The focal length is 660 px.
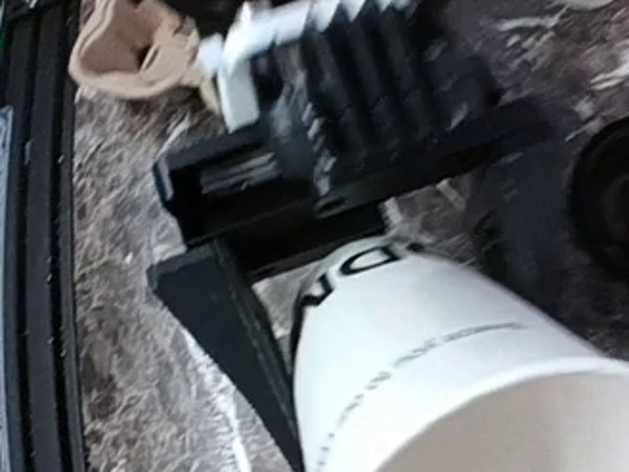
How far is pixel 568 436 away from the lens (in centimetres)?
13.0

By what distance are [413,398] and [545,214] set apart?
87 millimetres

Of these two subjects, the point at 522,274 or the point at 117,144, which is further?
the point at 117,144

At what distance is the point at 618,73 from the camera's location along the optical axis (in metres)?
0.36

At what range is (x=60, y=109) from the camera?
0.46 meters

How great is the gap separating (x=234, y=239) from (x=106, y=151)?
0.27m

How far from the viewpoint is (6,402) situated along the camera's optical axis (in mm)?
380

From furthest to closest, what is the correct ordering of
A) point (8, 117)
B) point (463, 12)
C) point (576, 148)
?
point (8, 117) → point (463, 12) → point (576, 148)

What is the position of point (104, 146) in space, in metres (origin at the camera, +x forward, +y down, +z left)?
(0.434, -0.063, 0.145)

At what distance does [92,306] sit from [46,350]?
42mm

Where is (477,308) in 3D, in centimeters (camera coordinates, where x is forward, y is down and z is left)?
(13.5, 1.5, -3.4)

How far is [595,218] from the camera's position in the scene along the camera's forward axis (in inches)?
12.30

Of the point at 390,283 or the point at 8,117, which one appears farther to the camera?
the point at 8,117

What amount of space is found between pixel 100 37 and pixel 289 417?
1.116 ft

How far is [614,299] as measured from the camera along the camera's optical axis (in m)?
0.31

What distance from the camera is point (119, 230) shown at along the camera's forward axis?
405 mm

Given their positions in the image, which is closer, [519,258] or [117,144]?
[519,258]

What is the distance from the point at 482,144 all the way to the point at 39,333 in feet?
1.07

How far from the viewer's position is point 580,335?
31.2 cm

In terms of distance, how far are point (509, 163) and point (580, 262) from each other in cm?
17.9

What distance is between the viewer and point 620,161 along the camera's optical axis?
0.32 meters

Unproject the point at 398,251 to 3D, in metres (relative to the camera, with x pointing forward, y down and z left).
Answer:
(0.184, 0.004, -0.024)

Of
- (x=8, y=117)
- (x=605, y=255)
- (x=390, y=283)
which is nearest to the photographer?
(x=390, y=283)
